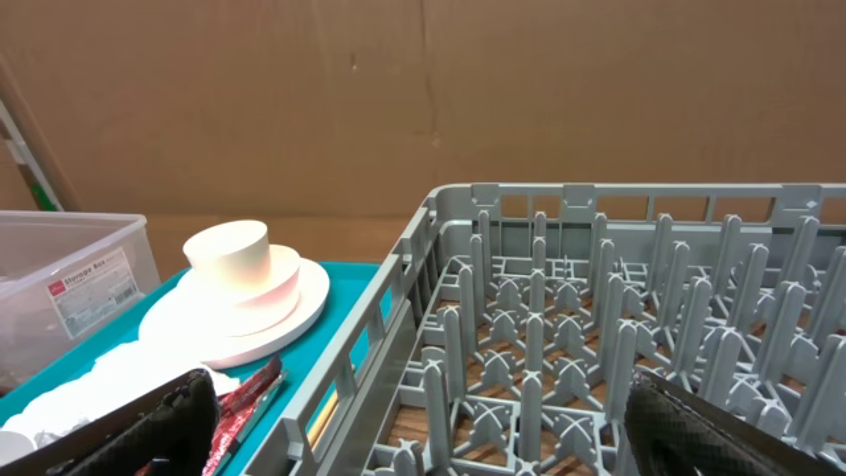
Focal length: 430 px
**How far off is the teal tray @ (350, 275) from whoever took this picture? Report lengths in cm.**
49.1

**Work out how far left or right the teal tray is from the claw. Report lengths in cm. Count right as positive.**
-8.0

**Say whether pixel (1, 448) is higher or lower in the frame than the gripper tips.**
lower

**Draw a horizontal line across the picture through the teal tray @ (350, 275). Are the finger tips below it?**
yes

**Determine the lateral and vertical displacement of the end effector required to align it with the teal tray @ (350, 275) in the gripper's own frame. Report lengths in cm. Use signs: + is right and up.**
-8.0, -17.4

